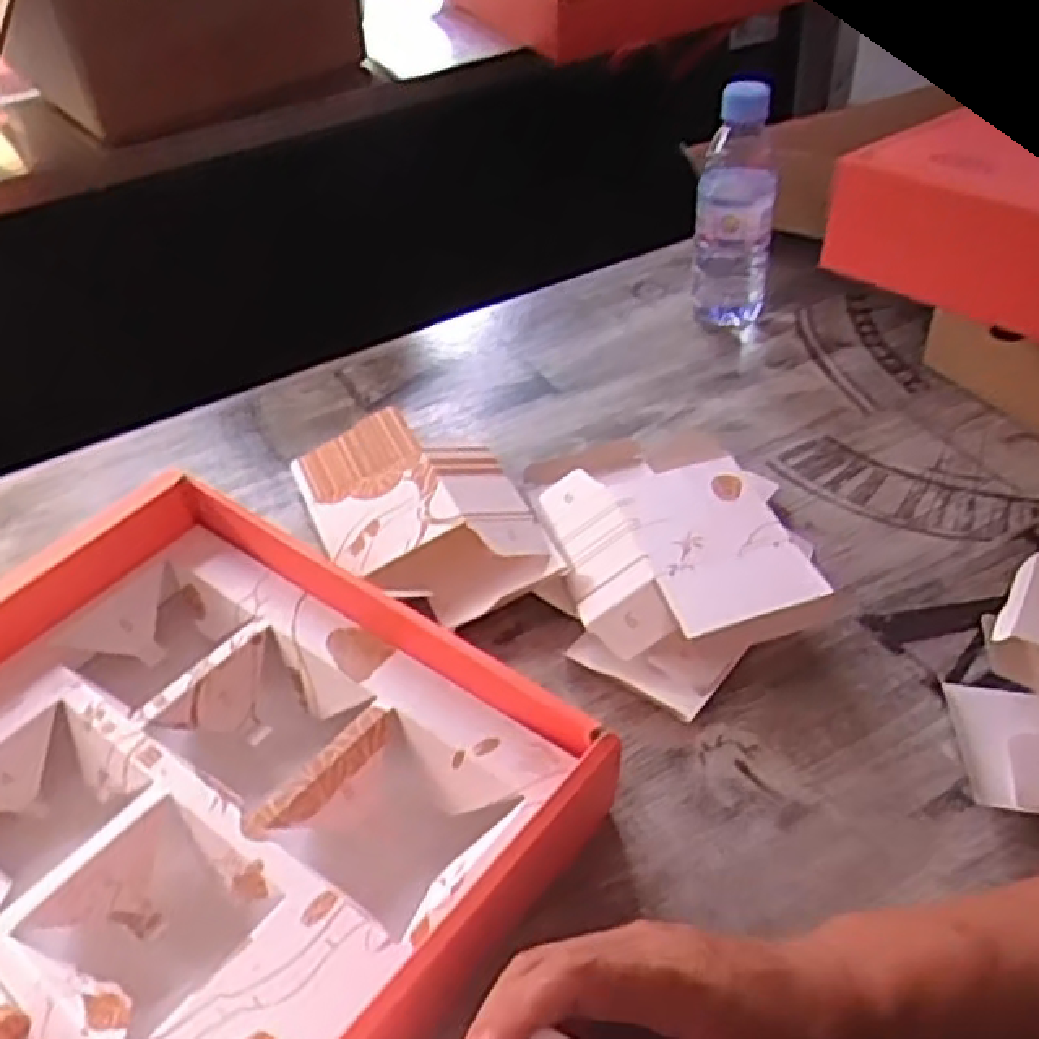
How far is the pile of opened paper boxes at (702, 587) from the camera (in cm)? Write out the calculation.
Opposite edges: (552, 592), (835, 592)
Actual span ≈ 16.8 cm
Span in pixels = 835 - 552 = 283 px
Focal length ≈ 1020 px
Distance from the camera = focal length * actual span / span in pixels = 1020 * 16.8 / 283 = 60.6 cm
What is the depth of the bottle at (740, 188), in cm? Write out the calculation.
Opposite edges: (749, 79), (721, 327)
Actual span ≈ 19.3 cm
Span in pixels = sqrt((749 - 721)^2 + (327 - 79)^2) = 250 px
Distance from the camera = focal length * actual span / span in pixels = 1020 * 19.3 / 250 = 78.7 cm
